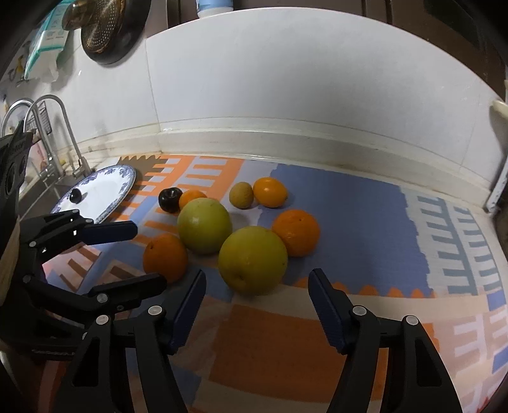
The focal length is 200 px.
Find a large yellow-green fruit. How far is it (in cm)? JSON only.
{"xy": [253, 257], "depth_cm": 11.9}
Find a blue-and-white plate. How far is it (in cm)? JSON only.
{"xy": [104, 188], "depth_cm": 26.6}
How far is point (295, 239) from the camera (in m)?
0.147
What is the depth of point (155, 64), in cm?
23.2
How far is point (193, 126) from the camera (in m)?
0.312
